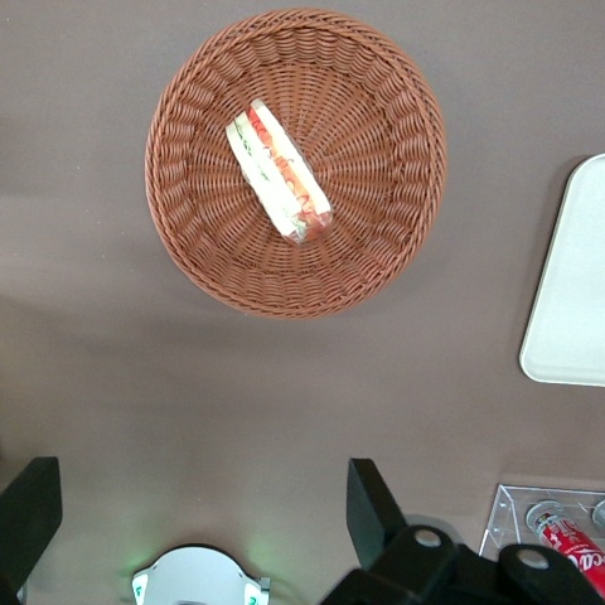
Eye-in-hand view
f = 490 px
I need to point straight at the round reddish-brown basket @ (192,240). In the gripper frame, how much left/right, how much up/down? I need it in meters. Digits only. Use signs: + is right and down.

[-0.041, -0.065]

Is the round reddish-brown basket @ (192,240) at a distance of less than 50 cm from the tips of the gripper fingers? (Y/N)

Y

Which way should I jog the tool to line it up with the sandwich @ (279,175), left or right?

right

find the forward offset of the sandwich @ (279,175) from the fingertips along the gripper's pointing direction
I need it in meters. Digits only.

0.295

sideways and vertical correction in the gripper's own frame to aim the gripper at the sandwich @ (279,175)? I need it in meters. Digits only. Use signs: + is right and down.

[0.045, -0.124]

